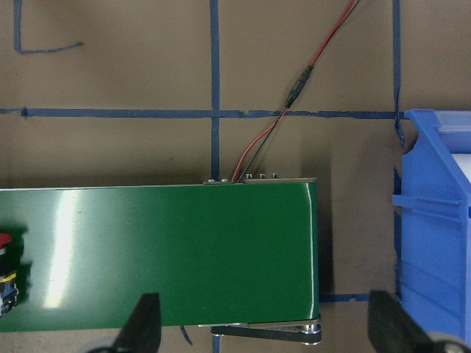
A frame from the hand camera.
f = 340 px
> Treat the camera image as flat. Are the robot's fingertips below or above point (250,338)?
Above.
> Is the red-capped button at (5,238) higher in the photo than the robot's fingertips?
Yes.
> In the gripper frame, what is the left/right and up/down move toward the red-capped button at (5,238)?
Left 24.9 cm; down 2.4 cm.
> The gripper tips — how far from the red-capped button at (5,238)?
Approximately 31.0 cm.
